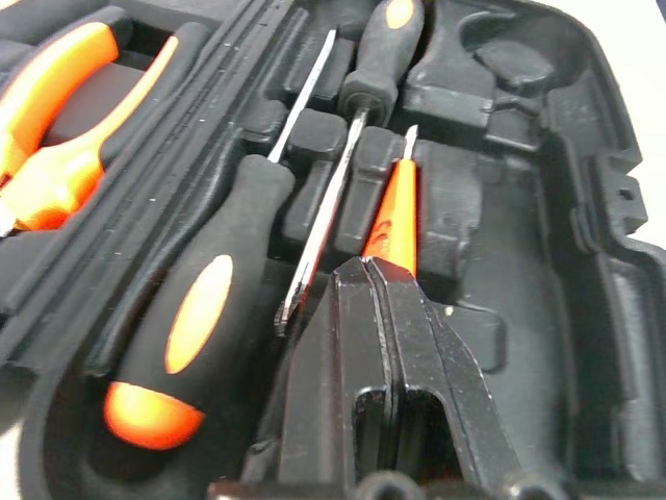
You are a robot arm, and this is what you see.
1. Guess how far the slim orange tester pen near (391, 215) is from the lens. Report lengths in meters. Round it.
0.12 meters from the camera.
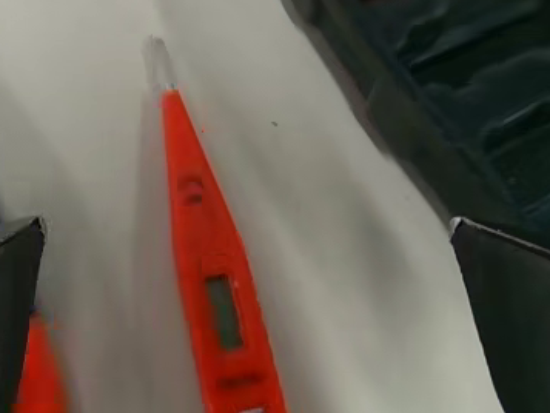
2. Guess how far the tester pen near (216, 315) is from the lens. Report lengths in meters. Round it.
0.13 meters from the camera.
